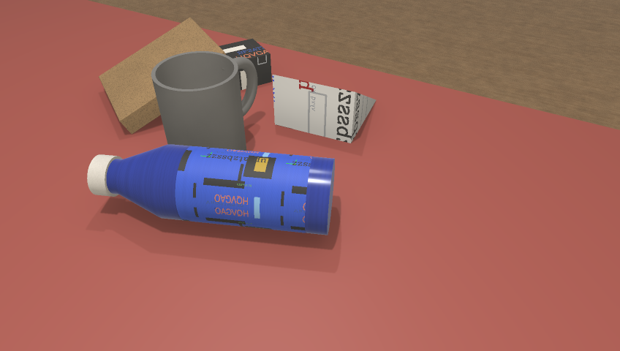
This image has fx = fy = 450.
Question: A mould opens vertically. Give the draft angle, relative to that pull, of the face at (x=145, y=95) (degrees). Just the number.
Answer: 68

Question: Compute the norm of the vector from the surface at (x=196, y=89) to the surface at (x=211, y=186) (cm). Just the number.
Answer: 7.5

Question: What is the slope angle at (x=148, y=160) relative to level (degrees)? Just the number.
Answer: 26

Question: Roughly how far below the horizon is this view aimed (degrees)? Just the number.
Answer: 40

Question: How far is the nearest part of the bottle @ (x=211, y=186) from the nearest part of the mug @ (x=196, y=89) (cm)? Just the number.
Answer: 1.0

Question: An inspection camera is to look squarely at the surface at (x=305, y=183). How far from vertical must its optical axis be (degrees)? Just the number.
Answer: 33

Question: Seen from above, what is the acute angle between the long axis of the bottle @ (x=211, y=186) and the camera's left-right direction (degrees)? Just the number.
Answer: 7

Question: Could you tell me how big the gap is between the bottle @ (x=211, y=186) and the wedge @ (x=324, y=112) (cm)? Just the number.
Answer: 7.6

